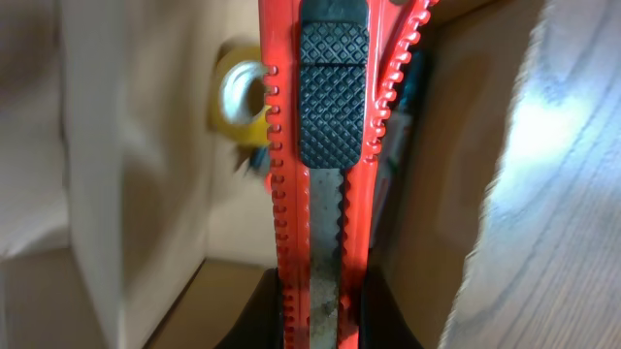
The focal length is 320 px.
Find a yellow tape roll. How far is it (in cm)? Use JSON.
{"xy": [238, 108], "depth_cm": 17.8}
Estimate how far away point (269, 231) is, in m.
0.228
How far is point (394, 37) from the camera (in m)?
0.062
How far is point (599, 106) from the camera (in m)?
0.207
